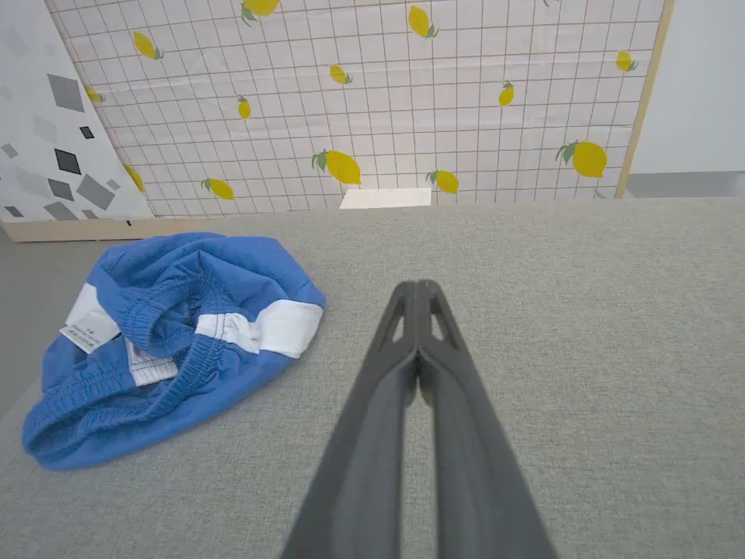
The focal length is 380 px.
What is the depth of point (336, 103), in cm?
84.3
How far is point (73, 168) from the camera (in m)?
0.987
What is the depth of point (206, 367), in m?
0.243
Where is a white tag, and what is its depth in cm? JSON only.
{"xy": [92, 328], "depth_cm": 25.8}
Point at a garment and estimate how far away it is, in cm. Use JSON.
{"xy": [209, 297], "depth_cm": 28.1}
